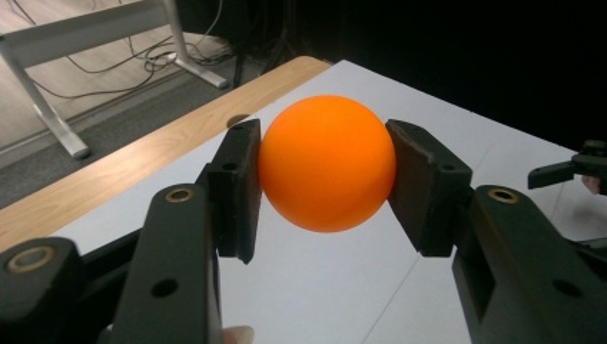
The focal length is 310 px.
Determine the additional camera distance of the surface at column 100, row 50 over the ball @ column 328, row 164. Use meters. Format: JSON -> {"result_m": 2.022}
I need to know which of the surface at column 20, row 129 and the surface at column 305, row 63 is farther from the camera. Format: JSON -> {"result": "surface at column 20, row 129"}
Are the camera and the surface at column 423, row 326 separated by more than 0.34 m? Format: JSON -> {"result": false}
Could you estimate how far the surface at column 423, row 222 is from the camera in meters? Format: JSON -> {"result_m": 0.085}
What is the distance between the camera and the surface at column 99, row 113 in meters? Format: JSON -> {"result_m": 1.615}
